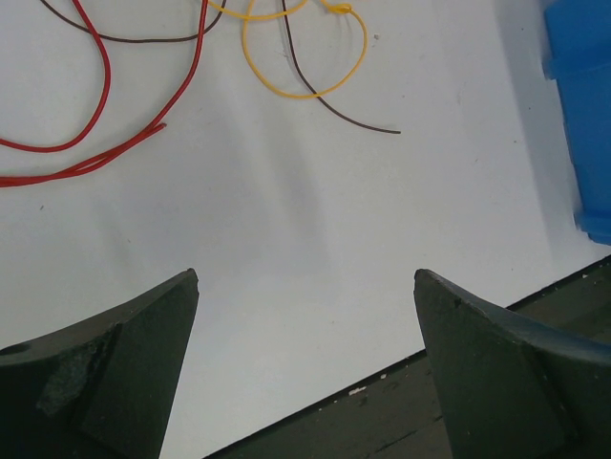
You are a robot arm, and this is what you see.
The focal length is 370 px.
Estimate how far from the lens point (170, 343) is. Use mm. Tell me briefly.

Measured from the camera, point (170, 343) is 119 millimetres away.

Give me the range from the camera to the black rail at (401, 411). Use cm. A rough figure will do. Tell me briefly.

Seen from the camera, the black rail at (401, 411) lies at a depth of 32 centimetres.

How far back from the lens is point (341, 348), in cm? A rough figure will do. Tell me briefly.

From where the picture was taken, point (341, 348) is about 30 centimetres away.

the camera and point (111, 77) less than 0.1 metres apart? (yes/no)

no

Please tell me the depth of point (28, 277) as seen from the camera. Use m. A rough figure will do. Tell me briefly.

The camera is separated from point (28, 277) by 0.24 metres.

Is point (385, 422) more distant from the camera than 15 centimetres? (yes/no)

yes

